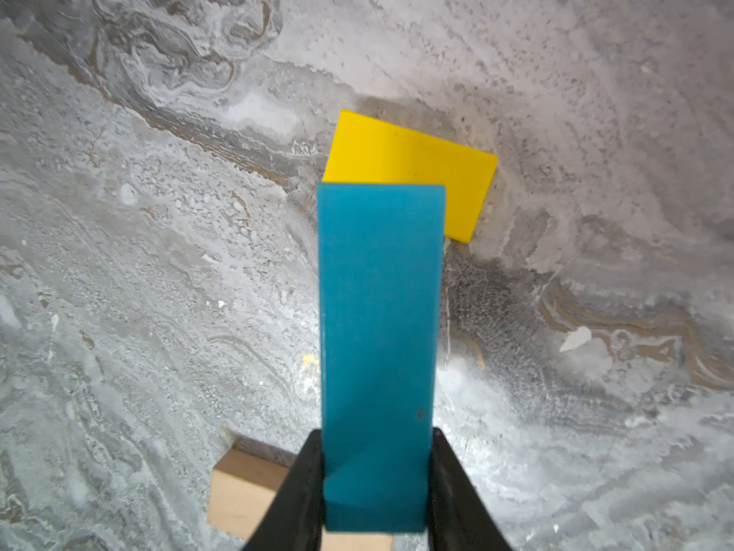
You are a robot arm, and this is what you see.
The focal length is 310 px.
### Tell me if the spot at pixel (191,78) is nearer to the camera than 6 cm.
Nope.

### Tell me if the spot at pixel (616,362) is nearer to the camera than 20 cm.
Yep.

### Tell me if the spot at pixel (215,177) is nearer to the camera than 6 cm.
Nope.

